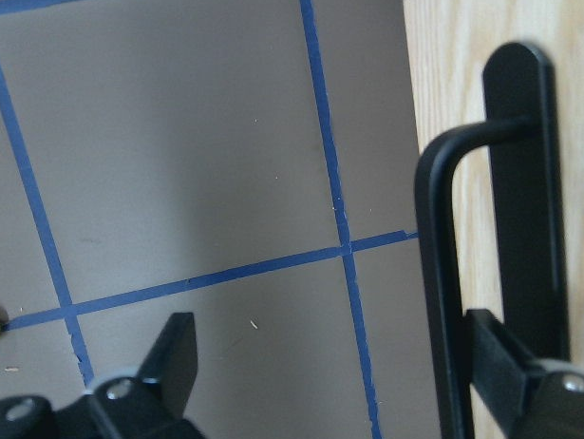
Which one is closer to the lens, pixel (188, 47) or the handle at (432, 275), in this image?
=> the handle at (432, 275)
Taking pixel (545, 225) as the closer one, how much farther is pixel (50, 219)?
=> 19.8 cm
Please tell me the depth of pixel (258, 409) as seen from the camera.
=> 40.1 cm
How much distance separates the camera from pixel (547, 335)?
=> 15.9 cm
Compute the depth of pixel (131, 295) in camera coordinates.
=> 36.9 cm
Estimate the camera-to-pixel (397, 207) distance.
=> 37.9 cm
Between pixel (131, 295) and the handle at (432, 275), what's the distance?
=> 29.6 cm
